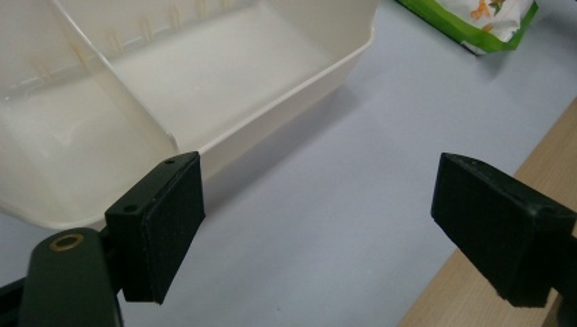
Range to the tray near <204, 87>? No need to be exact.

9 in

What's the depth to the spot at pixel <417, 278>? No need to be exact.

7 in

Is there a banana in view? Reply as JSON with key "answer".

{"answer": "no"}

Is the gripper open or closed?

Wide open

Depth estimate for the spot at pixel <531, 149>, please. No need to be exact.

10 in

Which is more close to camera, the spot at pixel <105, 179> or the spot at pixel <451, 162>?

the spot at pixel <451, 162>

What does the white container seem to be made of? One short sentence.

It seems to be made of plastic.

